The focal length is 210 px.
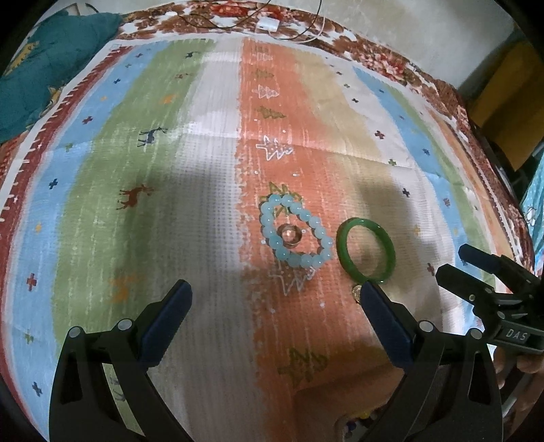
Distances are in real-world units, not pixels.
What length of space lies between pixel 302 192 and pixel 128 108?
0.843 feet

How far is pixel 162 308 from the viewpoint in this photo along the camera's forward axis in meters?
0.077

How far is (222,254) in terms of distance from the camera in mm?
160

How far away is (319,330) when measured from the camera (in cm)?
15.2

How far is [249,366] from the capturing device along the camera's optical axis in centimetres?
12.7

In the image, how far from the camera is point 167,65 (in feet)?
0.845

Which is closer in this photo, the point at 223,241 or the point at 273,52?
the point at 223,241

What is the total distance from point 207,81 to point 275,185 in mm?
216

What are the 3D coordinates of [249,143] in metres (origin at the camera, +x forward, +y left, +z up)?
(0.217, 0.028, 0.090)

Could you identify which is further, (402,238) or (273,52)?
(273,52)

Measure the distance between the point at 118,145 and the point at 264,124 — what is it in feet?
0.582

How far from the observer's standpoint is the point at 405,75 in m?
0.576

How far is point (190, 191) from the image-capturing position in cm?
17.5

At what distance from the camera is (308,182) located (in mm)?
214

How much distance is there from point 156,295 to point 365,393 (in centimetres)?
20.1

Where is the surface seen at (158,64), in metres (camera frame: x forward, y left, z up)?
(0.256, 0.219, 0.300)

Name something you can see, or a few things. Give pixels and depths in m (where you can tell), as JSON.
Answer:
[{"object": "striped cloth", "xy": [203, 135], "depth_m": 0.205}, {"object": "light blue bead bracelet", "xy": [294, 233]}, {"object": "green bangle", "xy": [366, 251]}]

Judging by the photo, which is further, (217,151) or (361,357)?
(217,151)
